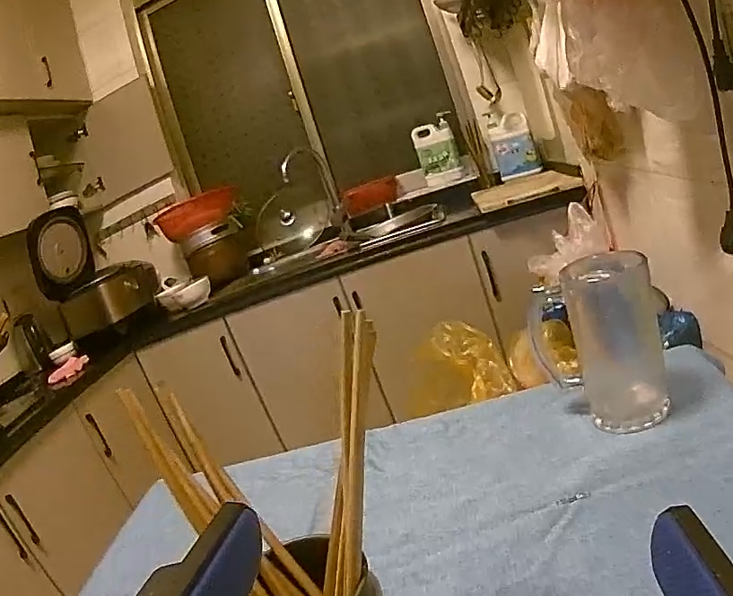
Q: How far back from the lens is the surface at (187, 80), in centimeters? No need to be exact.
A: 203
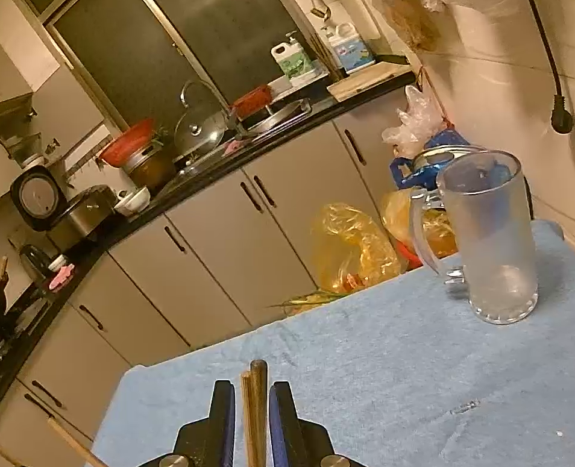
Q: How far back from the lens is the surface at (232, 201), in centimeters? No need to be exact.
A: 138
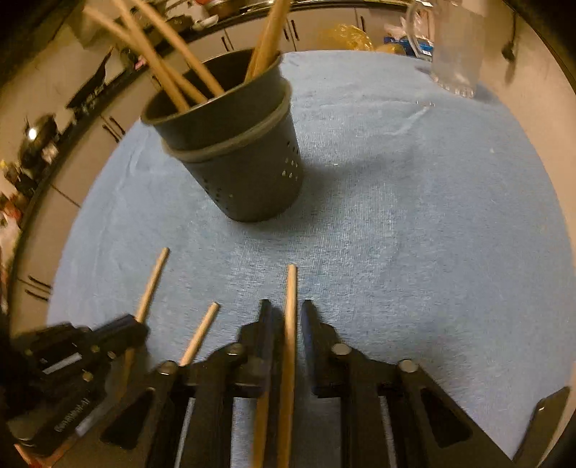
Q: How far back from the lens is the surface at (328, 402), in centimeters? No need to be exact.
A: 10
